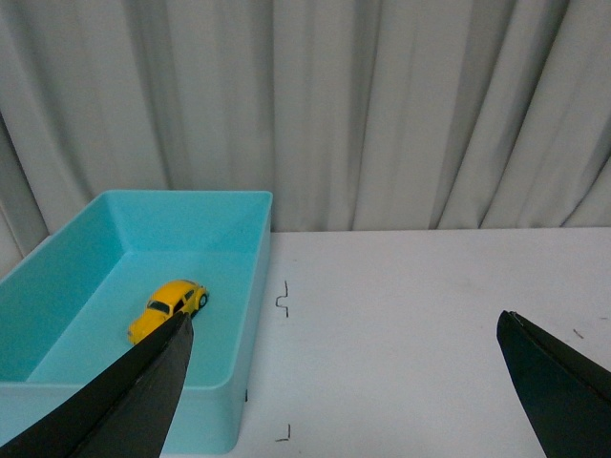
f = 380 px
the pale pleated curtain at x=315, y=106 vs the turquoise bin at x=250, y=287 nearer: turquoise bin
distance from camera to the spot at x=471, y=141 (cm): 53.7
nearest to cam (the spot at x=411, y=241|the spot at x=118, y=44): spot at x=118, y=44
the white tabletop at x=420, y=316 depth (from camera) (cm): 46.7
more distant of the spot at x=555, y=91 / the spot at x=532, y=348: spot at x=555, y=91
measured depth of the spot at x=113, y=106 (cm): 48.4
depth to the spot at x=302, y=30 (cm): 44.2
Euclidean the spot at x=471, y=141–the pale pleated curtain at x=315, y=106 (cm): 22.9
